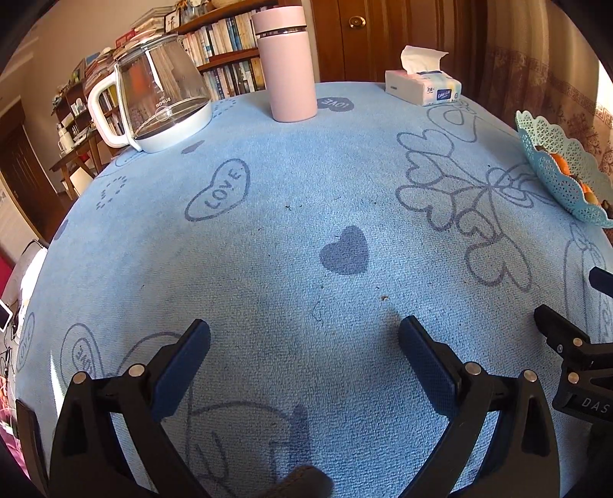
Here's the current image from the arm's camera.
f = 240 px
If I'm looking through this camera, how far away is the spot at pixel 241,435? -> 3.3 inches.
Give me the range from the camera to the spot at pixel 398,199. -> 6.5 inches.
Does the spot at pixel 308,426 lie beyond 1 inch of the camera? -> Yes.
